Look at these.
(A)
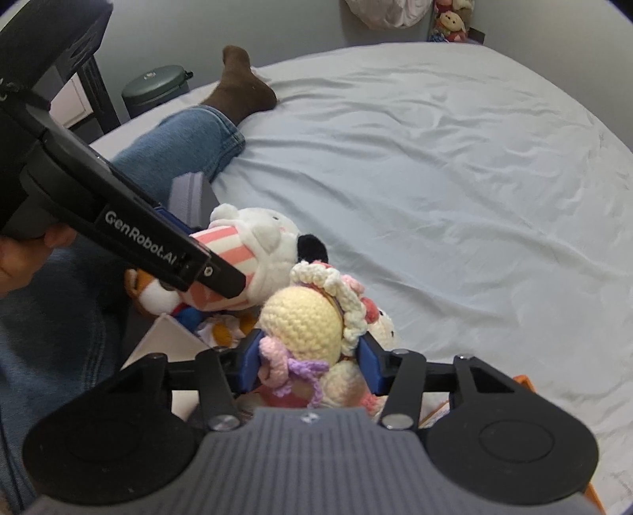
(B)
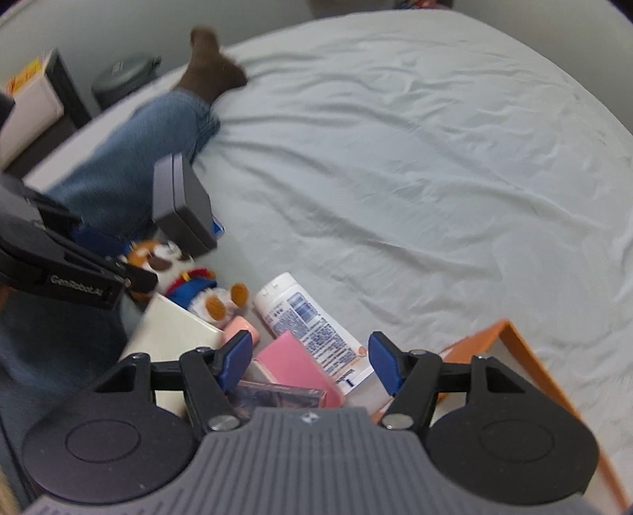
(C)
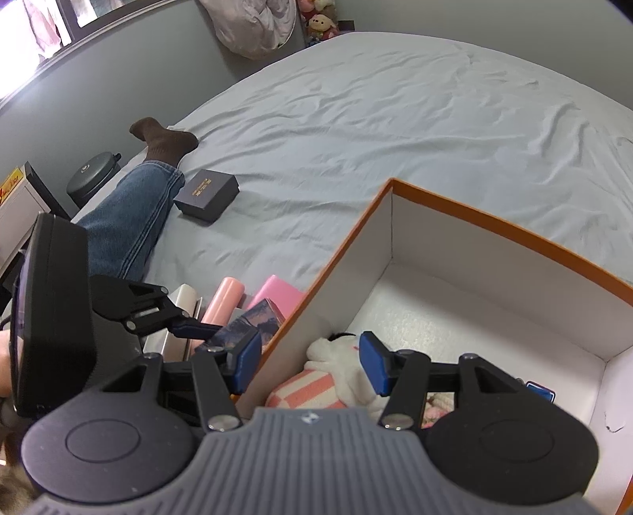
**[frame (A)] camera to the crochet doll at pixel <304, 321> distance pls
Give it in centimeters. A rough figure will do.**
around 13 centimeters

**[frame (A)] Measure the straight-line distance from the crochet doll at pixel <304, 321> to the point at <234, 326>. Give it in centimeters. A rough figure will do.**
around 11 centimeters

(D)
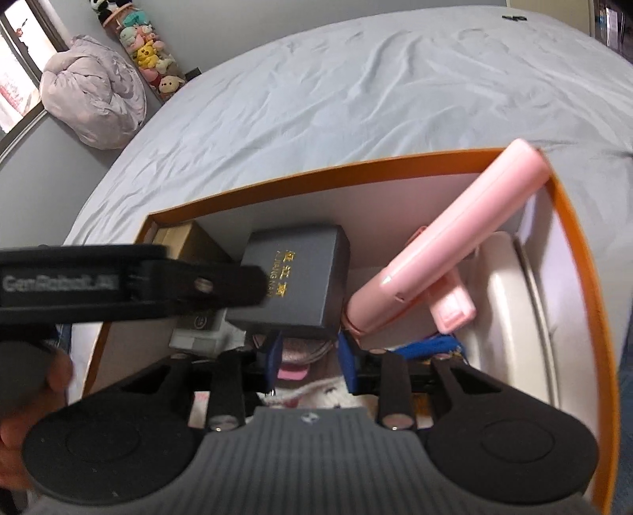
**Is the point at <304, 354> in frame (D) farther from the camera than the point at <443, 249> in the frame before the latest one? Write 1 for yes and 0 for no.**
0

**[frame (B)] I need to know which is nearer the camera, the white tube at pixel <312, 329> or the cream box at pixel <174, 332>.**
the cream box

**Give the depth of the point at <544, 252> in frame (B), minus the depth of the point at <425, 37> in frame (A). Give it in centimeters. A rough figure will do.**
-127 centimeters

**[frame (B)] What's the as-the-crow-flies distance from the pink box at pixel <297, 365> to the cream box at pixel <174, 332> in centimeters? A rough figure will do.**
around 10 centimeters

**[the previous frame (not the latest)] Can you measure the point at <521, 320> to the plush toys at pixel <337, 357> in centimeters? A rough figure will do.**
around 20 centimeters

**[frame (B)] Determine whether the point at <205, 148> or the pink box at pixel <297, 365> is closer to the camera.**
the pink box at pixel <297, 365>

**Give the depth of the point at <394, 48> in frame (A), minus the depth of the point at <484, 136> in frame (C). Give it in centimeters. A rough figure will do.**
22 centimeters

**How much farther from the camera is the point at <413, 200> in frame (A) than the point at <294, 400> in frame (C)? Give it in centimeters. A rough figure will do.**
16 centimeters

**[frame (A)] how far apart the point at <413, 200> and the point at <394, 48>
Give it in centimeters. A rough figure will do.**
around 62 centimeters

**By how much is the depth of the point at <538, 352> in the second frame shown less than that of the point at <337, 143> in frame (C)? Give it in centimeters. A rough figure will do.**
24 centimeters

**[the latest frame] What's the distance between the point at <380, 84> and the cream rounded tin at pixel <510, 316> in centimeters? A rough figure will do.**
around 47 centimeters

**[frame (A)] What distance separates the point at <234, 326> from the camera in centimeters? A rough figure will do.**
around 22 centimeters

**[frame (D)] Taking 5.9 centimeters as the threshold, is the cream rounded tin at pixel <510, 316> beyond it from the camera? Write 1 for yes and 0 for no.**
1

